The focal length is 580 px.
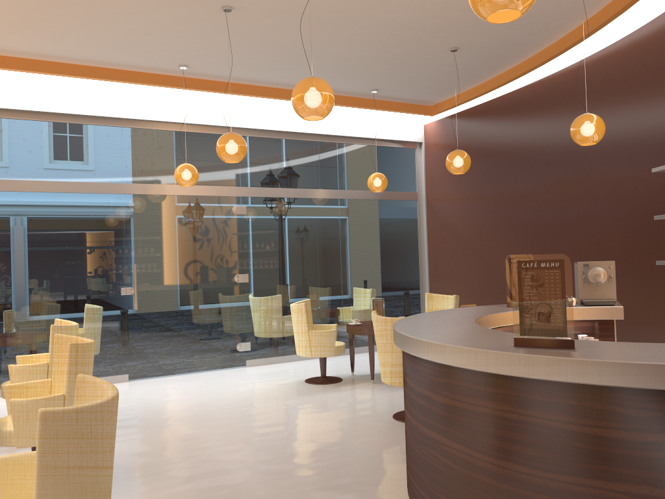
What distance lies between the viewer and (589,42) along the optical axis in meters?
6.51

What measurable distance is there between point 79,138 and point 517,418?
6.79m

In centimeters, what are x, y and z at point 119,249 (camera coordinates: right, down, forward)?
(-283, 0, 765)

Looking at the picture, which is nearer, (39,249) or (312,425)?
(312,425)

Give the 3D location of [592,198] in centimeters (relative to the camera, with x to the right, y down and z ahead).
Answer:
(304, -60, 673)

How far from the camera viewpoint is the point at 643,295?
5.99 metres

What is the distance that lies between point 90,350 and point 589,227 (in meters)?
5.55

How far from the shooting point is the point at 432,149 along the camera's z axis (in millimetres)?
9742

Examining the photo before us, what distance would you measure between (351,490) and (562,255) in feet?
7.20

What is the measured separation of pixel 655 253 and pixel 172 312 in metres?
5.92

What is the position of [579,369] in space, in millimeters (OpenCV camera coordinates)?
(974, 472, 2269)

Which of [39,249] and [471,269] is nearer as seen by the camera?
[39,249]

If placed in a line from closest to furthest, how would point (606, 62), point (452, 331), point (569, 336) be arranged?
point (569, 336) < point (452, 331) < point (606, 62)

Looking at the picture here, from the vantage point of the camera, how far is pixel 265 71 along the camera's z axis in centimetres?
747

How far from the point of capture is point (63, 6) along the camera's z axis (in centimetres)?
545

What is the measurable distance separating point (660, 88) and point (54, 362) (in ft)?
19.7

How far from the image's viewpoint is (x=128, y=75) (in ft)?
23.8

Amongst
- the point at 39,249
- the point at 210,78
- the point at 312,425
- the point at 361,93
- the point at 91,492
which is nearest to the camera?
the point at 91,492

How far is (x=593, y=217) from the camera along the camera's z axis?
6.72 metres

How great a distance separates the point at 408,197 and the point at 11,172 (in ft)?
19.5

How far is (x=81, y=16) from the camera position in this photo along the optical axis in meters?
5.67

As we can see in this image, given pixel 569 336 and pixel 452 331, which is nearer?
pixel 569 336

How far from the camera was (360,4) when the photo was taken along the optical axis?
18.4 ft
